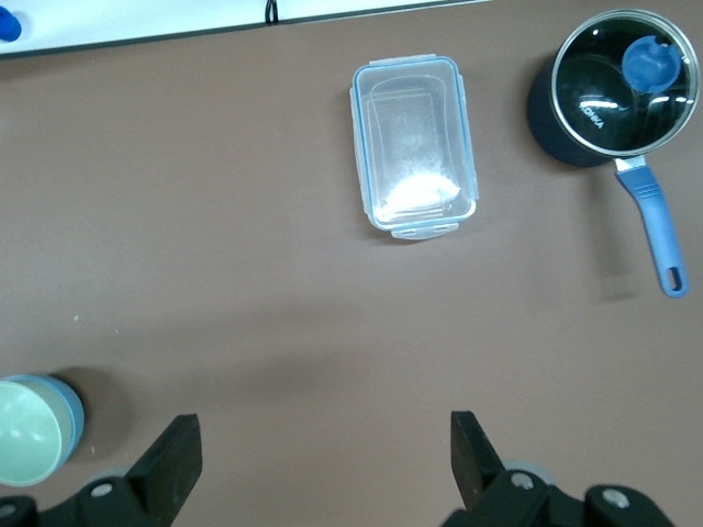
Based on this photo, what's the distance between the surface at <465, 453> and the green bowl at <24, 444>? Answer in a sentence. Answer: It comes to 64.1 cm.
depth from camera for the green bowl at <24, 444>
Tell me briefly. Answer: About 54.2 cm.
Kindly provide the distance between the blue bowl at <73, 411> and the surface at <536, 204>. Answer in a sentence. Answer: It's about 66.3 cm.
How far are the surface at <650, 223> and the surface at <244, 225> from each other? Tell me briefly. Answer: approx 49.7 cm
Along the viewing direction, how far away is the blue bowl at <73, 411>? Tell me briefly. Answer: 53.6 cm from the camera.
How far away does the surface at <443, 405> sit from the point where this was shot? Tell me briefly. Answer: Looks like 58.1 cm.
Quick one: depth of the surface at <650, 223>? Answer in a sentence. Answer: It's about 48.0 cm away.
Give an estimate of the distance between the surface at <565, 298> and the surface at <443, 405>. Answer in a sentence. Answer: They're about 22.2 cm apart.
